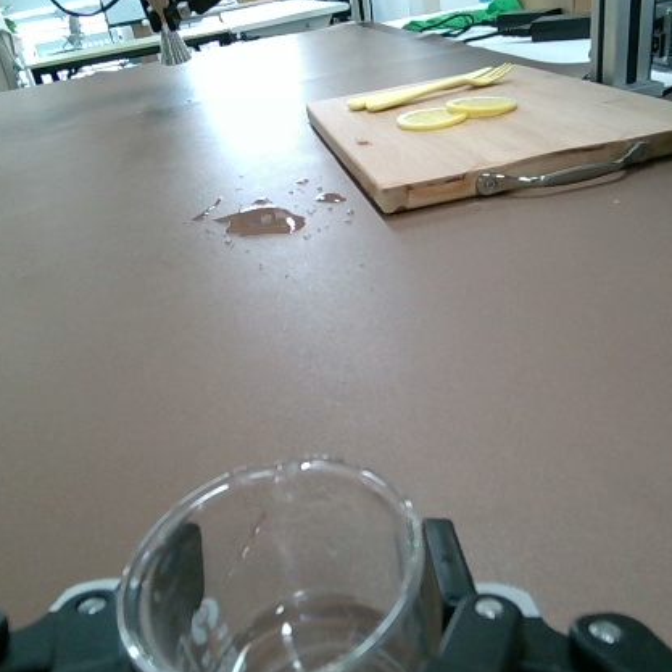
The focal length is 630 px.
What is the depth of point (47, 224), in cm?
48.5
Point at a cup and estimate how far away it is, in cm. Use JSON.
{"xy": [273, 590], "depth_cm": 15.3}
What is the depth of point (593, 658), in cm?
10.0
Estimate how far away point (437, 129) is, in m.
0.485
